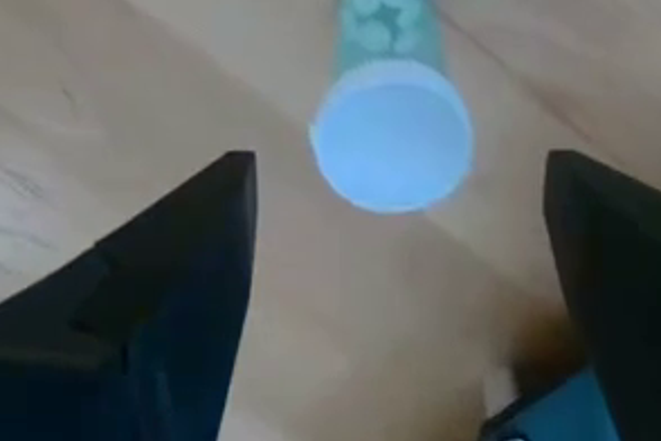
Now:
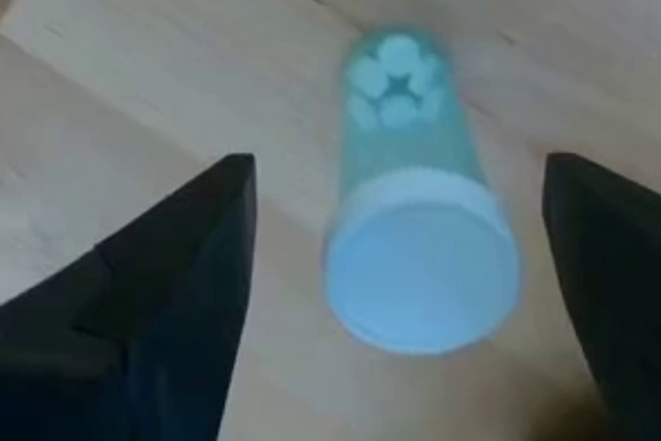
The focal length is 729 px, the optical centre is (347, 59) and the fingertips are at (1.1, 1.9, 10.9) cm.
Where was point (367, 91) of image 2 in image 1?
[361, 8]
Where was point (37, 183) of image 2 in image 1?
[96, 95]
